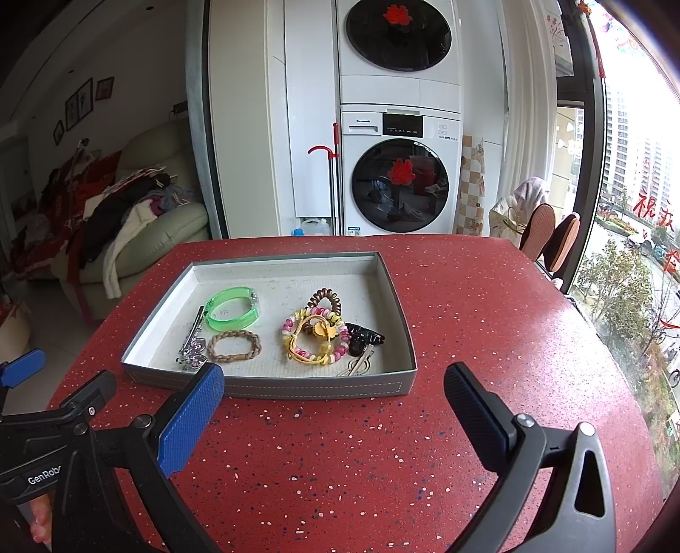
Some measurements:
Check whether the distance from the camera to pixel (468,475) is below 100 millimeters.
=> No
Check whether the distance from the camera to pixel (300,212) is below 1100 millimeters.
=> No
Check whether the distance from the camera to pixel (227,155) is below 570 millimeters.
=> No
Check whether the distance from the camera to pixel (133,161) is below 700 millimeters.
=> No
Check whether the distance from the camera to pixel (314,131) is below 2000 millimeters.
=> Yes
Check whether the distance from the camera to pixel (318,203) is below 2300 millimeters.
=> Yes
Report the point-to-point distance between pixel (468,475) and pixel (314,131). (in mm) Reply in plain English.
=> I get 1350 millimeters.
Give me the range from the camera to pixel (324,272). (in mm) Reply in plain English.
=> Pixel (324,272) sits about 377 millimeters away.
